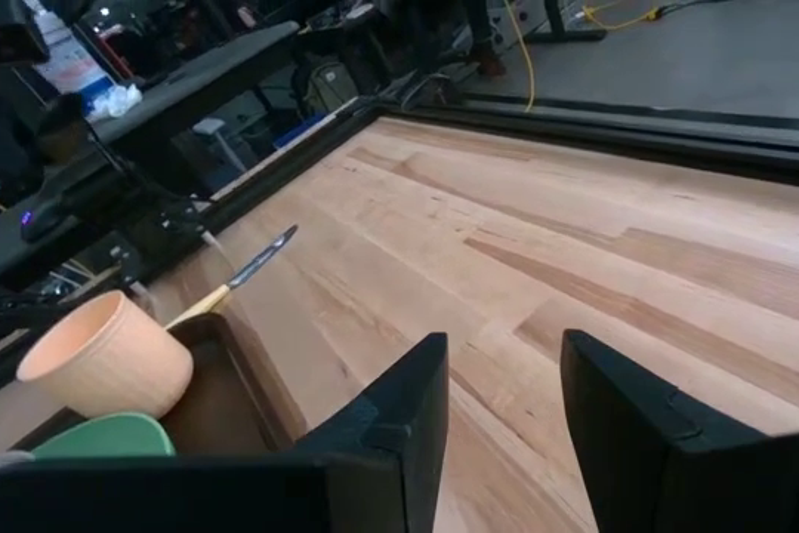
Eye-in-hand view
### Along the gripper frame's vertical axis, how far is the cup at (108, 361) from where the gripper points?
Around 13.1 cm down, I think.

### Need to align with the tray at (222, 422): what's my horizontal and vertical correction?
It needs 18.7 cm to the left and 18.0 cm down.

### what's the side-to-side gap from the fingers to the cup at (108, 361)
Estimate: 26.5 cm to the left.

### How much more must the gripper move forward for its fingers to be level with the cup at (108, 361)?
About 20.4 cm along the axis.

### distance camera the tray at (222, 422)
That's 35.8 cm.

